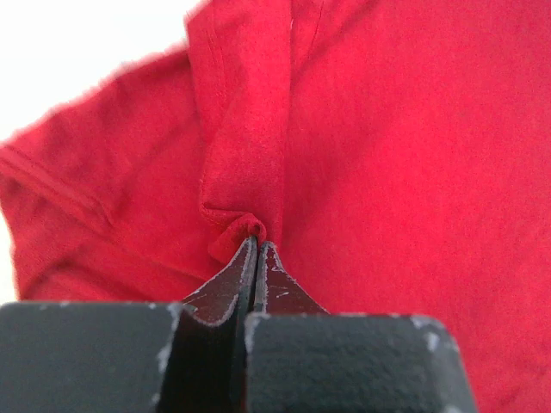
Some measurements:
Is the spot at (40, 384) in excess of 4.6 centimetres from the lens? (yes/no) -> no
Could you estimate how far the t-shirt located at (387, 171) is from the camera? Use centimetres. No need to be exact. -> 25
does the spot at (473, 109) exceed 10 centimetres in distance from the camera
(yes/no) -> yes
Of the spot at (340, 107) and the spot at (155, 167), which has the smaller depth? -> spot at (155, 167)
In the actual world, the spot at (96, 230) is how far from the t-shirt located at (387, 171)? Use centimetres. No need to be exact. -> 20
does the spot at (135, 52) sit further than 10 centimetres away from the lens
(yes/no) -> yes
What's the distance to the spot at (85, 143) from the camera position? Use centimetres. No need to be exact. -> 20
